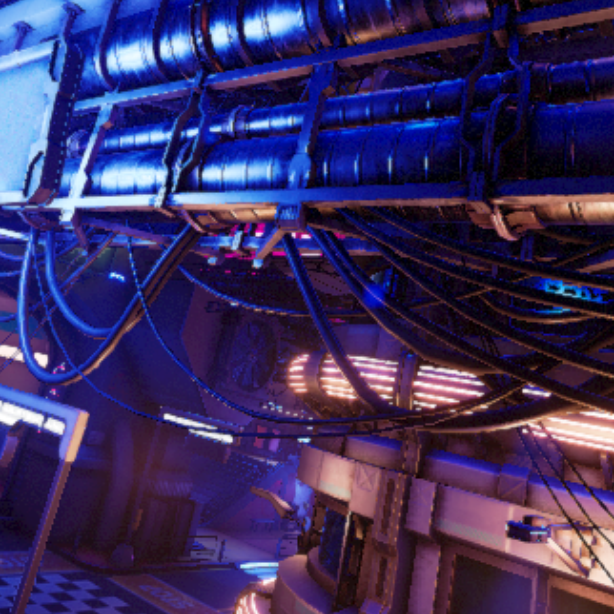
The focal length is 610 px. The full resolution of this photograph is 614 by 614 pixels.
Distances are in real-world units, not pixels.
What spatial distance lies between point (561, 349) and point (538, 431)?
329 centimetres

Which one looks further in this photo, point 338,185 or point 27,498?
point 27,498

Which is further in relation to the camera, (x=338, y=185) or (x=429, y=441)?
(x=429, y=441)

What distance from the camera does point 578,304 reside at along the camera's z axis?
609cm

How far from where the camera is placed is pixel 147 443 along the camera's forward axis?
35.2 meters

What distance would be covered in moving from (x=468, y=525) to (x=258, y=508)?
40.6m

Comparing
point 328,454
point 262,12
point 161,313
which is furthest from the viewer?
point 161,313

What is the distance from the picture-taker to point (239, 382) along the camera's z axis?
3320cm

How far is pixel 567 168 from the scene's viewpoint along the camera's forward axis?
641cm

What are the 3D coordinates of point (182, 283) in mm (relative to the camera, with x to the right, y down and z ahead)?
(-6477, -1403, 31394)

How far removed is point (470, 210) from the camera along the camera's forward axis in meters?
7.23

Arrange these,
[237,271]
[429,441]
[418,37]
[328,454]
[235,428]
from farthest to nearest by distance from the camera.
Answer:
1. [237,271]
2. [235,428]
3. [328,454]
4. [429,441]
5. [418,37]

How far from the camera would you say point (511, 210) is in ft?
22.8

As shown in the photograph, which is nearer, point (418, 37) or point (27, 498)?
point (418, 37)

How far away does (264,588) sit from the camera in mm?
13620

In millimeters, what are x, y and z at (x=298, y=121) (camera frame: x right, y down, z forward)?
(-147, -3087, 9670)

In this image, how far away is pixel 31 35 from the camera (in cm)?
1344

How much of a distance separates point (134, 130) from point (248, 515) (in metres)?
40.0

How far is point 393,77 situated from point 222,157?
5.92 m

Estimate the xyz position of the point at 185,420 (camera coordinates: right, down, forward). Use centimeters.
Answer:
(-596, 525, 3084)

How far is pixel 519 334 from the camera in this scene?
6.65 metres

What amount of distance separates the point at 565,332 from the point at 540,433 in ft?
6.64

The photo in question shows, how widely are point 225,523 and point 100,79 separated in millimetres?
39497
